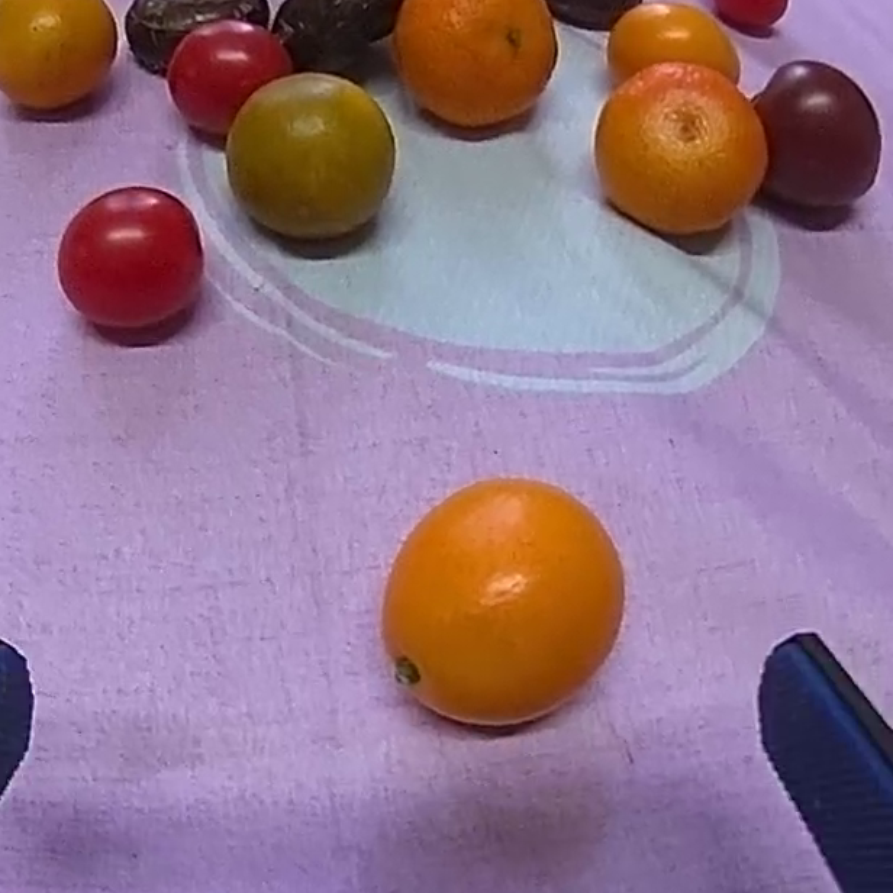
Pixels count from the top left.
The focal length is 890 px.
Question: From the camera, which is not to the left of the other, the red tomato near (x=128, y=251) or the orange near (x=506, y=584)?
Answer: the orange

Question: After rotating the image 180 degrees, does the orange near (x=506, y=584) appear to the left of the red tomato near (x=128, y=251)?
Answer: yes

